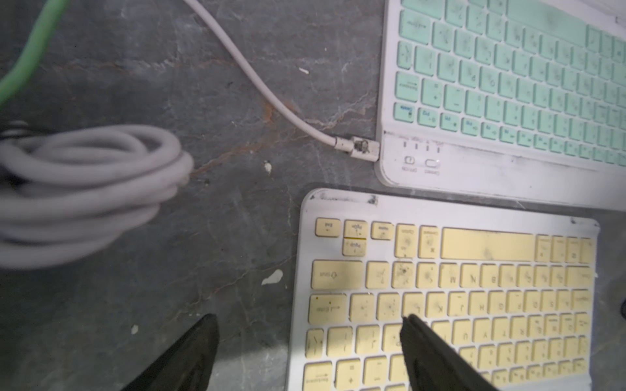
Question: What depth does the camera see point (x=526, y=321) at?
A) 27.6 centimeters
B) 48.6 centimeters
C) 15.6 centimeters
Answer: C) 15.6 centimeters

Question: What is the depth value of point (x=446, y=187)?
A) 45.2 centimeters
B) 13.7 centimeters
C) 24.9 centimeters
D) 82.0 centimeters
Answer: B) 13.7 centimeters

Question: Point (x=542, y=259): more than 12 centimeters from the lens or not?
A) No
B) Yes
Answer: B) Yes

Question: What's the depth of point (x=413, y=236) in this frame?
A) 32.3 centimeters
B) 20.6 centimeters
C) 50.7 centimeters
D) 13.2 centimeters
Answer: D) 13.2 centimeters

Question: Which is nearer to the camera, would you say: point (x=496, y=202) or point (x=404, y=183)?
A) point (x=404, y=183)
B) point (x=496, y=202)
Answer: A) point (x=404, y=183)

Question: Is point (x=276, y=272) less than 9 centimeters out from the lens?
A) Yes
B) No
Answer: B) No

